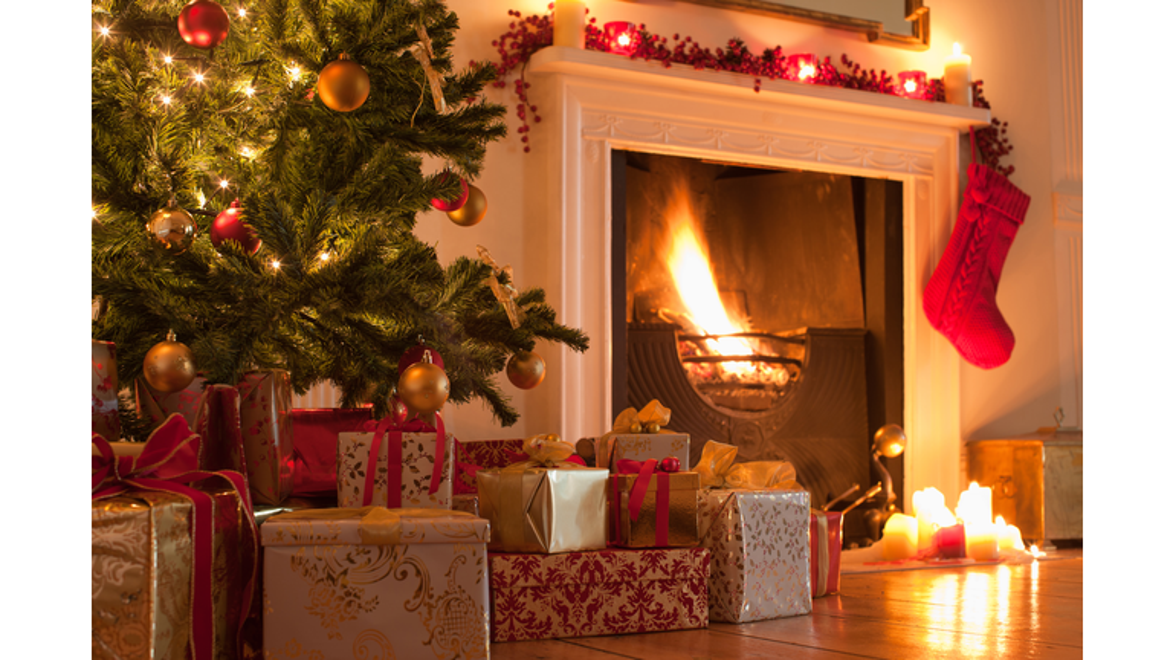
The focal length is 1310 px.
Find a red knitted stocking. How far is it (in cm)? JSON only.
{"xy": [976, 268], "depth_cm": 309.5}
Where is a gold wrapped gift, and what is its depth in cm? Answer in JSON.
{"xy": [544, 501], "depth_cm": 173.5}
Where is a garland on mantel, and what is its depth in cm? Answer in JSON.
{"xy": [718, 58], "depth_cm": 290.3}
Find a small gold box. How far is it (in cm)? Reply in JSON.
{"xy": [1034, 482], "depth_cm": 298.7}
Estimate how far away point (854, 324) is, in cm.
325.9
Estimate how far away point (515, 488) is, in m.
1.745
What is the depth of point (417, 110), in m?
1.832
